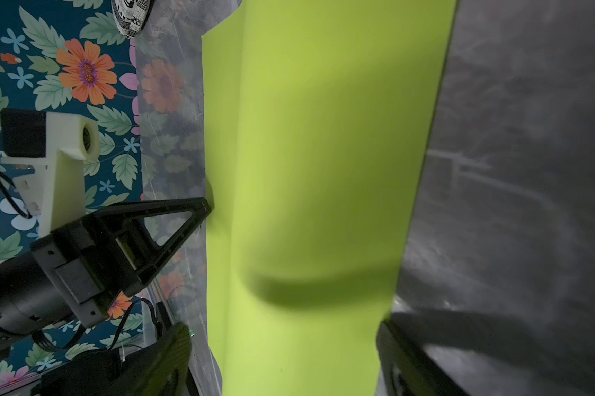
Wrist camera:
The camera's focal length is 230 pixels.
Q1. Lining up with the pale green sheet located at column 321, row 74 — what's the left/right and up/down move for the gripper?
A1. Right by 1.6 cm, then up by 8.9 cm

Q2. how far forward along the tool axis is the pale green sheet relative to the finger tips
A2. Roughly 3.9 cm

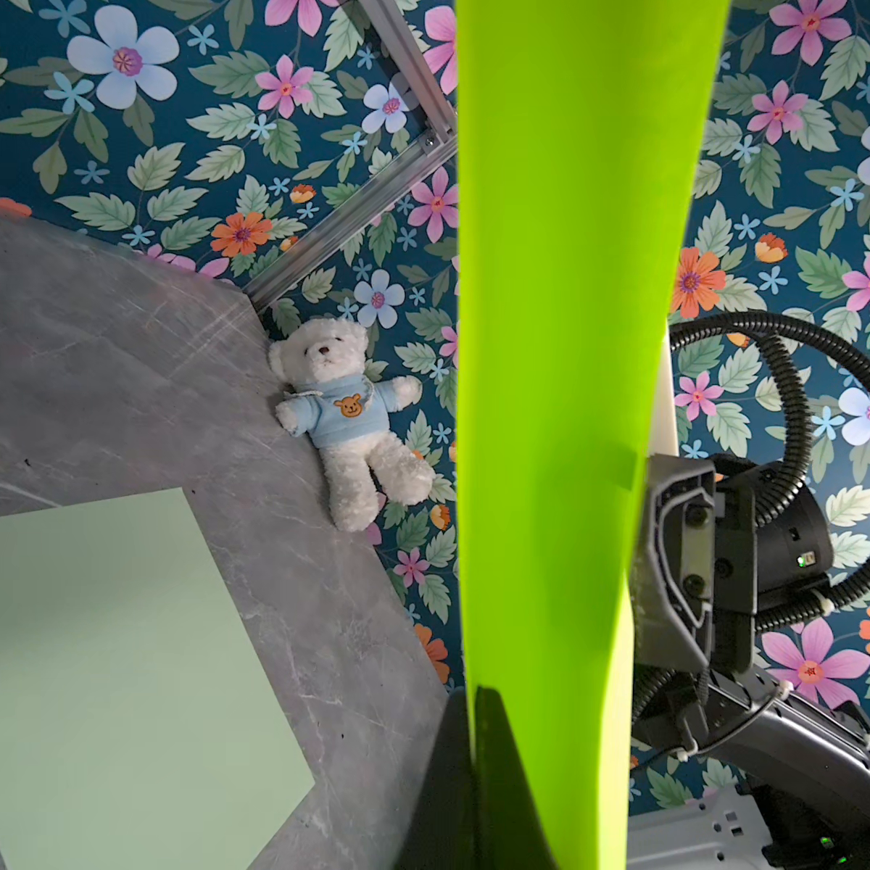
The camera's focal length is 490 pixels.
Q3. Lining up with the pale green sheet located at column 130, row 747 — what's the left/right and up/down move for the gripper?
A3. Left by 25.5 cm, then down by 26.0 cm

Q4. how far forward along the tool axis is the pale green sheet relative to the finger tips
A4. Roughly 15.7 cm

